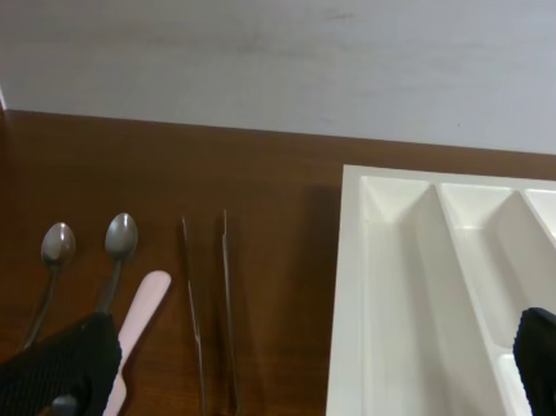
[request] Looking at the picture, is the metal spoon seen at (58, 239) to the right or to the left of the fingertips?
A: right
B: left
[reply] B
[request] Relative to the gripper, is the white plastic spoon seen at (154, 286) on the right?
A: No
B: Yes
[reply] A
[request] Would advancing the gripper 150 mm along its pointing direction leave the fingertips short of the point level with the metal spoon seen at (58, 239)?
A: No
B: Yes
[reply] B
